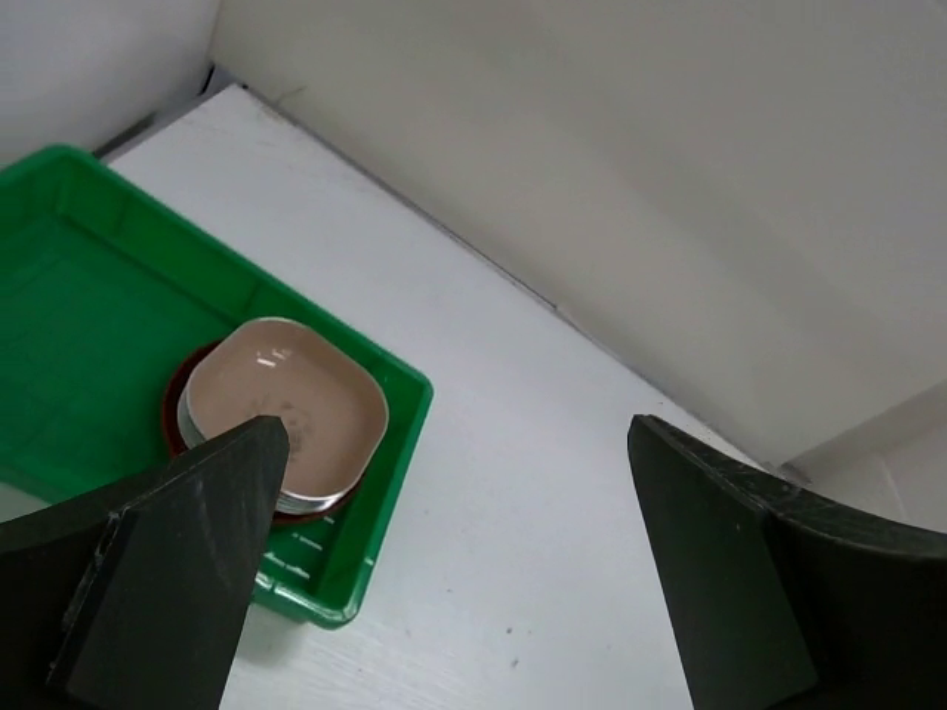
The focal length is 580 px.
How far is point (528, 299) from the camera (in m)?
0.869
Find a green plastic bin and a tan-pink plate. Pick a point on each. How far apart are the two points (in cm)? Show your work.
Green plastic bin: at (116, 287), depth ≈ 48.0 cm
Tan-pink plate: at (277, 369), depth ≈ 48.2 cm
Offset across the image ≈ 15.2 cm
Depth offset = 48.2 - 48.0 = 0.2 cm
Straight-line distance = √(offset across the image² + depth offset²) = √(15.2² + 0.2²) = 15.2 cm
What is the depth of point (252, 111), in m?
0.723
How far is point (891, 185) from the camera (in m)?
0.717
